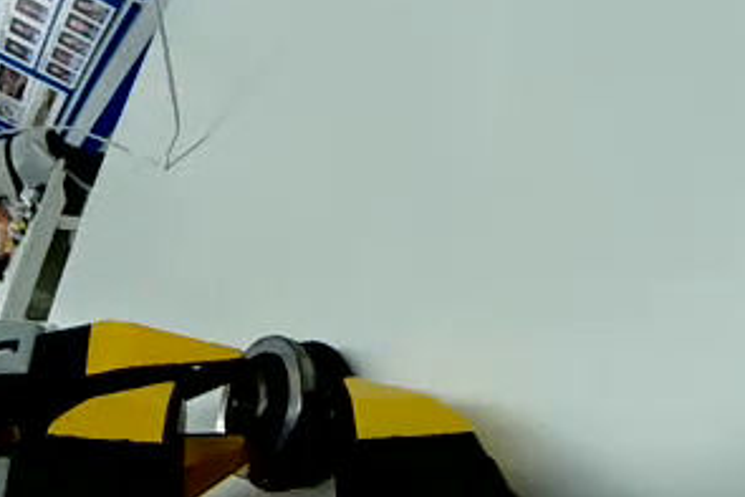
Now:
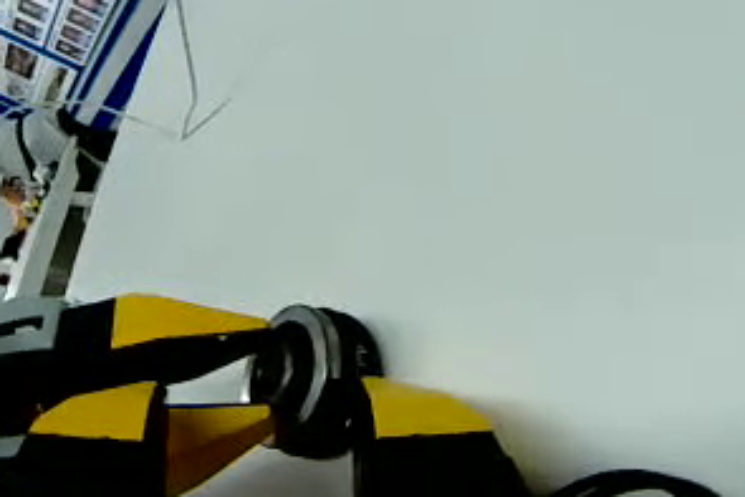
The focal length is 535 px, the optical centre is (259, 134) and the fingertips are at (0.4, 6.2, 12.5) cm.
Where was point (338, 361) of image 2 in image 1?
[314, 391]
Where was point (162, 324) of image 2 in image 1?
[137, 351]
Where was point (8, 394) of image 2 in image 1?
out of view
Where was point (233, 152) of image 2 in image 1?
[214, 184]
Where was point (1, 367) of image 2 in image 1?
out of view
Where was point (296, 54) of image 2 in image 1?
[279, 87]
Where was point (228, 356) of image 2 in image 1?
[204, 385]
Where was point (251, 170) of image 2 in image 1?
[231, 202]
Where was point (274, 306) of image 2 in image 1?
[249, 337]
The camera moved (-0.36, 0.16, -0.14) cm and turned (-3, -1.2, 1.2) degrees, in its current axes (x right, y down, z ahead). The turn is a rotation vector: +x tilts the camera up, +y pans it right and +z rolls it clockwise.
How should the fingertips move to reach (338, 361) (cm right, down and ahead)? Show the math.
Match in image 1: (314, 391)
Lens distortion: too large to triangulate
Estimated depth: about 12.3 cm
Right of the camera: about 2.0 cm
Down from the camera: about 5.6 cm
From the fingertips = (right, down, depth) - fingertips = (2.0, 5.6, 12.3) - (0.4, 6.2, 12.5) = (1.6, -0.6, -0.2) cm
Between the fingers? yes
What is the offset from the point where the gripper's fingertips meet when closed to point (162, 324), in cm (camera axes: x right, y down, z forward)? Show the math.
Match in image 1: (137, 351)
Lens distortion: too large to triangulate
Estimated depth: about 14.7 cm
Right of the camera: about -2.8 cm
Down from the camera: about 5.5 cm
From the fingertips = (right, down, depth) - fingertips = (-2.8, 5.5, 14.7) - (0.4, 6.2, 12.5) = (-3.2, -0.7, 2.2) cm
Between the fingers? no
